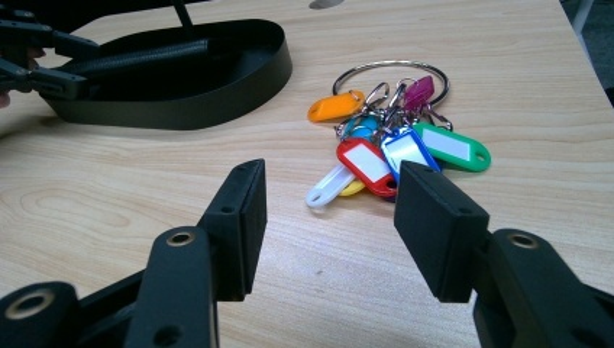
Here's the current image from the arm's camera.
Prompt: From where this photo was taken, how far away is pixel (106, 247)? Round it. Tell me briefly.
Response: Looks like 19 cm.

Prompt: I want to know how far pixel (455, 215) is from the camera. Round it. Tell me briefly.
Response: 7 cm from the camera.

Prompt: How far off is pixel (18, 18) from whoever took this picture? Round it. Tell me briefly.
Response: 30 cm from the camera.

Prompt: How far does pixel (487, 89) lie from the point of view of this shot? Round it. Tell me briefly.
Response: Roughly 22 cm from the viewpoint.

